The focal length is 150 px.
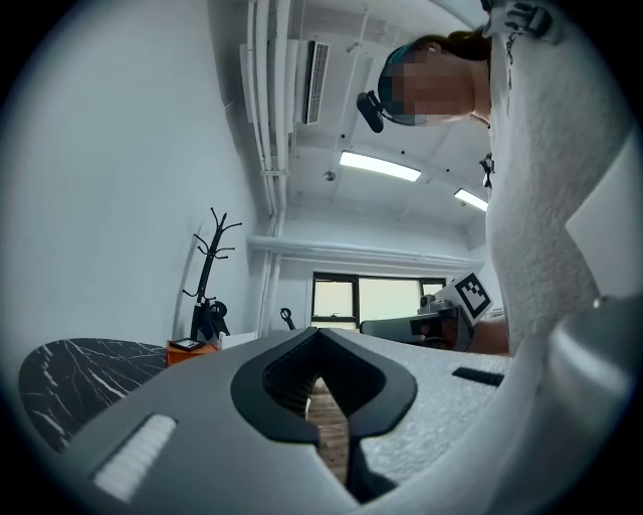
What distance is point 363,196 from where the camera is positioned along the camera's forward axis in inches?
123.31

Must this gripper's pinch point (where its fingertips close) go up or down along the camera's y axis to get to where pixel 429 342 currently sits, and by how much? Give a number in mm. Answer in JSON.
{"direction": "down", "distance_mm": 65}

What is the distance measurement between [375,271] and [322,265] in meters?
1.160

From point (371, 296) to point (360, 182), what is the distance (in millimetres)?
2350

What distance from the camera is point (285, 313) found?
2.102 metres

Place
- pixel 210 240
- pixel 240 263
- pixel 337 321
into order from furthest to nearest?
pixel 337 321
pixel 240 263
pixel 210 240

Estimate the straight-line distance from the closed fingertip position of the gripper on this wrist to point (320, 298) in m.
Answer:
2.908

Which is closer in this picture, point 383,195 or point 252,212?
point 252,212

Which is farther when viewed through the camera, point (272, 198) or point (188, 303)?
point (272, 198)

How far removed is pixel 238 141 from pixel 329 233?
2.102 metres

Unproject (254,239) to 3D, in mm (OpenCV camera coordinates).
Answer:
(-1046, -201, 2344)

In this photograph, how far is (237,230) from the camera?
1934 mm

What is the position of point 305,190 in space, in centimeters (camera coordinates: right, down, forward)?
(-27.9, -131.5, 307.9)

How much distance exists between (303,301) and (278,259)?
0.871 meters

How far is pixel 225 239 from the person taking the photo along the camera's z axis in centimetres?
160.8

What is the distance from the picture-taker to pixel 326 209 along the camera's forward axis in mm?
3172

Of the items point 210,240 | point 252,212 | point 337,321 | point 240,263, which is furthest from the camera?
point 337,321

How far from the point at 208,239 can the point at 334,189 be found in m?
2.531

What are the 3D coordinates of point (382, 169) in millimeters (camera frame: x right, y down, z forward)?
(889, -1166, 1883)

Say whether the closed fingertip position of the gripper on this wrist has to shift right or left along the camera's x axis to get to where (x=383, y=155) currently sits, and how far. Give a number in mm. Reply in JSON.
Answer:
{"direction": "right", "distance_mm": 1076}

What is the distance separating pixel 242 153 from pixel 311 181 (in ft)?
4.852

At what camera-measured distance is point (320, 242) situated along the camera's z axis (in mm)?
2433

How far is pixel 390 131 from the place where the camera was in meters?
1.892

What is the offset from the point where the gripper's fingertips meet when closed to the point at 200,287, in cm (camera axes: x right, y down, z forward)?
(-88.1, 20.5, 82.3)

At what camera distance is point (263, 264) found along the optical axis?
8.313ft

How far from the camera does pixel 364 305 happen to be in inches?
115.28
